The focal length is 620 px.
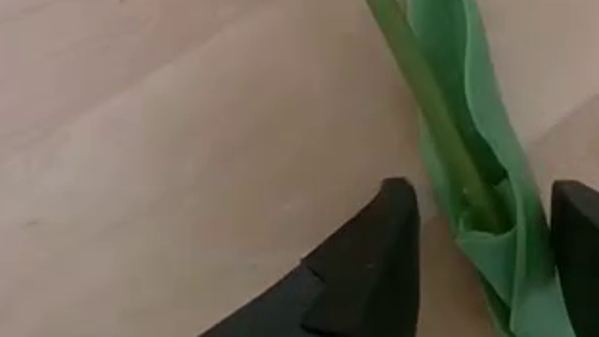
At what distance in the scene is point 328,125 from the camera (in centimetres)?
9.7

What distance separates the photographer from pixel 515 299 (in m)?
0.095

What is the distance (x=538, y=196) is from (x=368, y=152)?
3.0 cm

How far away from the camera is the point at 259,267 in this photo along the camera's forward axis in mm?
97

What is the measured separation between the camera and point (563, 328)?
10.0cm

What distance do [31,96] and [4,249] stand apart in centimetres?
2.1

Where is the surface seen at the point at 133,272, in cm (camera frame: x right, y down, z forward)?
(-2.3, 1.5, 9.6)

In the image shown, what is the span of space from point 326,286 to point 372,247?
0.011m

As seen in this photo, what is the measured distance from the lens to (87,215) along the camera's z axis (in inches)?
3.76

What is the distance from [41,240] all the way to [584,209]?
0.077 metres

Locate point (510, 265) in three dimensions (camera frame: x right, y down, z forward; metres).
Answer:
(0.033, 0.015, 0.095)

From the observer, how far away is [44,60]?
94 millimetres

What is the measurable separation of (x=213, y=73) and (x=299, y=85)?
0.042ft

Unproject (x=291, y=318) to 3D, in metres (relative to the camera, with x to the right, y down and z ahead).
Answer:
(0.000, 0.015, 0.064)

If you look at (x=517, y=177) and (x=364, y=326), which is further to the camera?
(x=517, y=177)

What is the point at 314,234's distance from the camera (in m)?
0.097

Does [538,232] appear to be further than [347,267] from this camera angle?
Yes

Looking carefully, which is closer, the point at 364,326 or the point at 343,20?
the point at 364,326

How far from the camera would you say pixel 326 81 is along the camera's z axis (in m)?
0.096

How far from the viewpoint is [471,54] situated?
0.092 m
